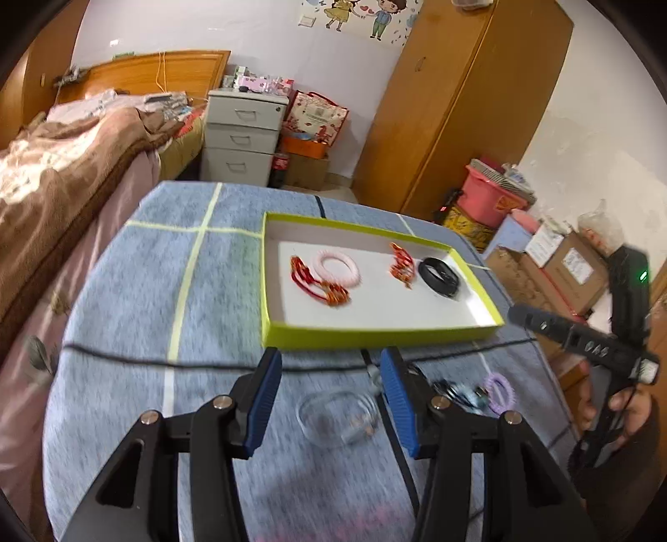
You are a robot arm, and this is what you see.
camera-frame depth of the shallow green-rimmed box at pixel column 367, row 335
~19.7 centimeters

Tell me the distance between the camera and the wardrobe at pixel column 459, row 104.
~76.9 centimeters

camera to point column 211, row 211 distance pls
~29.2 centimeters

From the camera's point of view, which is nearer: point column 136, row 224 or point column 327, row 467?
point column 327, row 467

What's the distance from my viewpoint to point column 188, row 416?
~7.0 centimeters

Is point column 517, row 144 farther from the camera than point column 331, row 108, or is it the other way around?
point column 331, row 108

